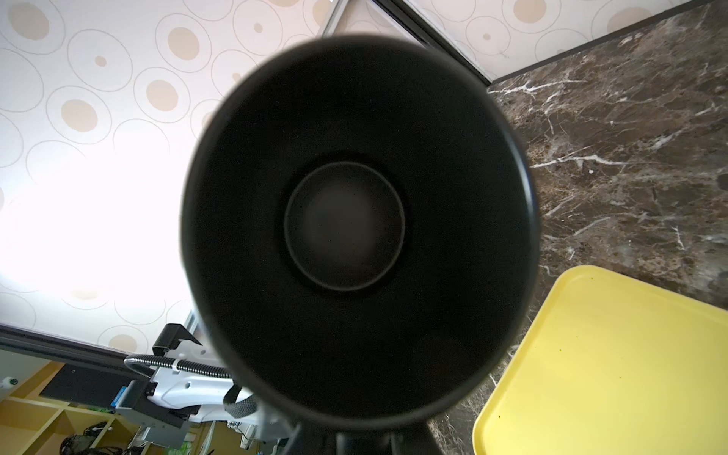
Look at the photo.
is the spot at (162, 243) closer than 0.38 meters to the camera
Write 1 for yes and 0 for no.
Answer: 0
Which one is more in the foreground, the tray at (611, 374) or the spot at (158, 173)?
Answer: the tray at (611, 374)
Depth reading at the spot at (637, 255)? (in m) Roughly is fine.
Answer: 0.28 meters
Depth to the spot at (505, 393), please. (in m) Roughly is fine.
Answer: 0.33 meters
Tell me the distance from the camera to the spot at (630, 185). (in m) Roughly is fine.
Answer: 0.31 meters
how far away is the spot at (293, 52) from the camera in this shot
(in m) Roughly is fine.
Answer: 0.06 meters
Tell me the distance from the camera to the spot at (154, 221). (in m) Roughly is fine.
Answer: 0.59 meters
